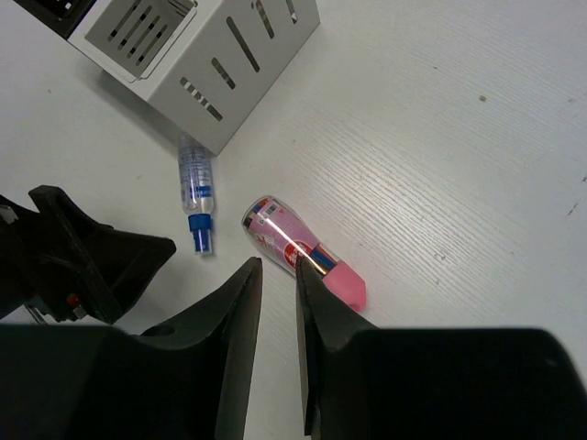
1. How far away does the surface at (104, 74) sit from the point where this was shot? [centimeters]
Close to 45.9cm.
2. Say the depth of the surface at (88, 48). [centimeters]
Depth: 29.6cm.
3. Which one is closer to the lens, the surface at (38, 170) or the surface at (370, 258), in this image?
It's the surface at (370, 258).
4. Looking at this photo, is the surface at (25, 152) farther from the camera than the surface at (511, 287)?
Yes
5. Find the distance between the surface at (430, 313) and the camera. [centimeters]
Around 32.2cm.
